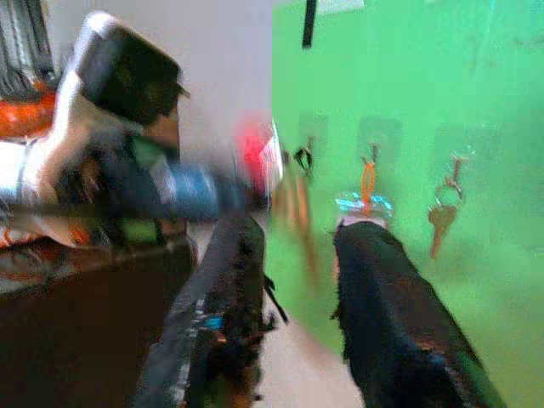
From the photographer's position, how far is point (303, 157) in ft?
1.350

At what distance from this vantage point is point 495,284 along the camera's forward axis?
0.258 meters

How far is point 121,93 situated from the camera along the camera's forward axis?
0.169 meters

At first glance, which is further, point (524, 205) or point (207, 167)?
point (524, 205)

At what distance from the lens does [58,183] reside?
0.521ft

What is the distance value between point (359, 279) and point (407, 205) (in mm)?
250

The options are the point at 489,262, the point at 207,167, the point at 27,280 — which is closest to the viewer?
the point at 207,167

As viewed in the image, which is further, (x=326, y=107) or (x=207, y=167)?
(x=326, y=107)

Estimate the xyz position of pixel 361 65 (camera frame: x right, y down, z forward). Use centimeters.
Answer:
(8.3, -12.8, 31.9)

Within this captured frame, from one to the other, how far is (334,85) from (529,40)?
169mm

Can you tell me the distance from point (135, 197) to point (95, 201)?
0.084 feet

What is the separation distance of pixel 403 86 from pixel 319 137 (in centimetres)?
11.4

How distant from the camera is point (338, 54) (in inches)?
13.32

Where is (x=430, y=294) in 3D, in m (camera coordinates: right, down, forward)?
(0.031, 0.018, 0.068)

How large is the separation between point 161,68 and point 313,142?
0.779 ft

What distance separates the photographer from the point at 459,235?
273mm

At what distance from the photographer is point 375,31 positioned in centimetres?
30.1

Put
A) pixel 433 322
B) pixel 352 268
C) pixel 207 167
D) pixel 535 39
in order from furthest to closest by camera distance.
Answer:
pixel 535 39
pixel 207 167
pixel 352 268
pixel 433 322

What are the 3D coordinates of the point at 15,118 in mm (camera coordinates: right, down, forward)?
(-552, -179, 727)

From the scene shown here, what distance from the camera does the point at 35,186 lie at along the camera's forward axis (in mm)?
156

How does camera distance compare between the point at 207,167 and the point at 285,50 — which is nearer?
the point at 207,167

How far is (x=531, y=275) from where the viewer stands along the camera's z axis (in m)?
0.238

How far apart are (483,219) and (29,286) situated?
785 millimetres
